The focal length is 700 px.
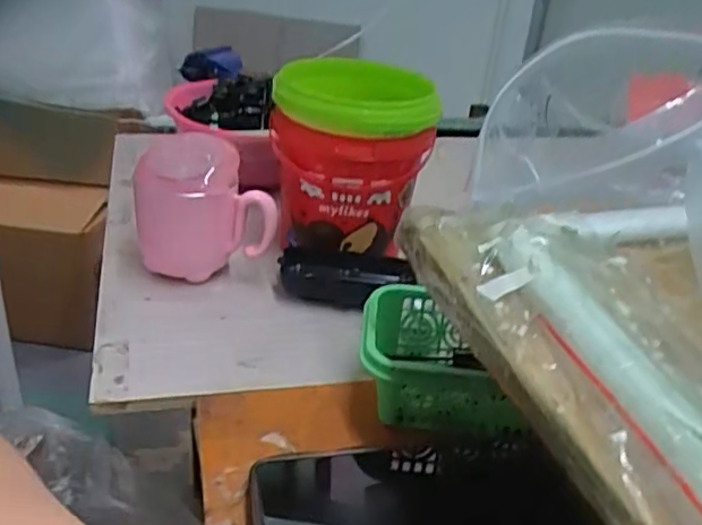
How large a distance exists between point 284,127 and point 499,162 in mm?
173

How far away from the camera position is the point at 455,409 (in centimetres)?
41.5

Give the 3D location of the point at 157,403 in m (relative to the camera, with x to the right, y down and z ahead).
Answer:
(-0.123, 0.090, 0.446)

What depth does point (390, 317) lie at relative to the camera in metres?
0.462

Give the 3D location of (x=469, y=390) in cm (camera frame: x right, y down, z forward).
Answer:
(6.9, 7.5, 40.7)

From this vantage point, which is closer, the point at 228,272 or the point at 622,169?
the point at 622,169

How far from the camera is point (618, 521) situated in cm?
21.5

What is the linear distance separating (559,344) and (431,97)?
0.310 m

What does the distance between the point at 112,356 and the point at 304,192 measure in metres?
0.189

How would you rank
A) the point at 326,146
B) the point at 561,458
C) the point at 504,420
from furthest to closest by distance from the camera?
the point at 326,146
the point at 504,420
the point at 561,458

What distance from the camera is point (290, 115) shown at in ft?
1.742

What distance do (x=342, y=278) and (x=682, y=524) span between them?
0.386m

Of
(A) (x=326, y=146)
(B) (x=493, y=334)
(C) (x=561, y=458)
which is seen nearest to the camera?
(C) (x=561, y=458)

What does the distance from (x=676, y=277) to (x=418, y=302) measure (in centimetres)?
16.7

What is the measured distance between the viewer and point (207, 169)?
511 mm

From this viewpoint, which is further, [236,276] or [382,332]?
[236,276]

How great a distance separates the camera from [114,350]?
47.7 centimetres

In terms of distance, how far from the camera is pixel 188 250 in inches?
21.36

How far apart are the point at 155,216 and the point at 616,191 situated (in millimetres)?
330

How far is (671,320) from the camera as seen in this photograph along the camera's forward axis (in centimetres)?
30.4

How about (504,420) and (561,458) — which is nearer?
(561,458)

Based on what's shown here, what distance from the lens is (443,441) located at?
426 mm

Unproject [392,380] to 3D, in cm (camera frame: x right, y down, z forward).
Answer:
(2.3, 6.7, 39.6)
